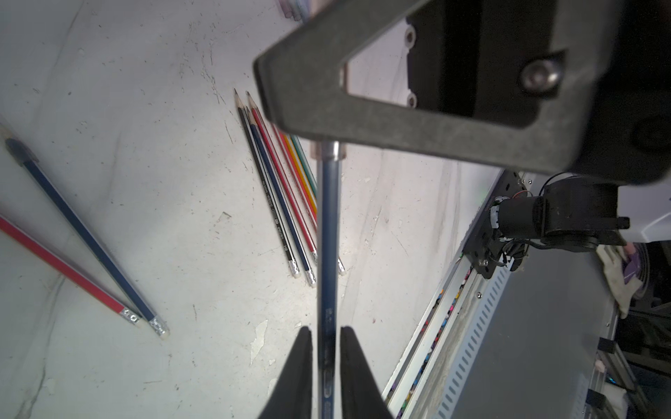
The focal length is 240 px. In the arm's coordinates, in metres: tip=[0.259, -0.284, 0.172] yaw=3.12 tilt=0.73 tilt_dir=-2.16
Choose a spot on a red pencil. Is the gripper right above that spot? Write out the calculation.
Red pencil: at (122, 309)
Going straight down, the gripper lands at: (263, 279)
Offset right in the picture ≈ -0.109 m
Offset up in the picture ≈ -0.013 m
Picture right, in the arm's axes = (cos(yaw), sin(yaw)) = (cos(3.12), sin(3.12)) = (-1.000, 0.022)
Picture up, in the arm's axes = (-sin(yaw), cos(yaw)) = (-0.022, -1.000)
Move = offset right × picture right + offset up × picture up = -0.109 × (-1.000, 0.022) + (-0.013) × (-0.022, -1.000) = (0.109, 0.011) m
Target = tip + move = (0.259, -0.284) + (0.109, 0.011) = (0.368, -0.273) m
Length of the move = √(0.109² + 0.011²) = 0.110 m
Lined up (within 0.02 m)? 0.110 ≥ 0.02, so no
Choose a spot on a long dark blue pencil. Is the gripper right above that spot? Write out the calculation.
Long dark blue pencil: at (250, 117)
Going straight down, the gripper lands at: (263, 279)
Offset right in the picture ≈ -0.019 m
Offset up in the picture ≈ 0.152 m
Picture right, in the arm's axes = (cos(yaw), sin(yaw)) = (cos(3.12), sin(3.12)) = (-1.000, 0.022)
Picture up, in the arm's axes = (-sin(yaw), cos(yaw)) = (-0.022, -1.000)
Move = offset right × picture right + offset up × picture up = -0.019 × (-1.000, 0.022) + 0.152 × (-0.022, -1.000) = (0.016, -0.152) m
Target = tip + move = (0.259, -0.284) + (0.016, -0.152) = (0.275, -0.436) m
Length of the move = √(0.016² + (-0.152)²) = 0.153 m
Lined up (within 0.02 m)? 0.153 ≥ 0.02, so no
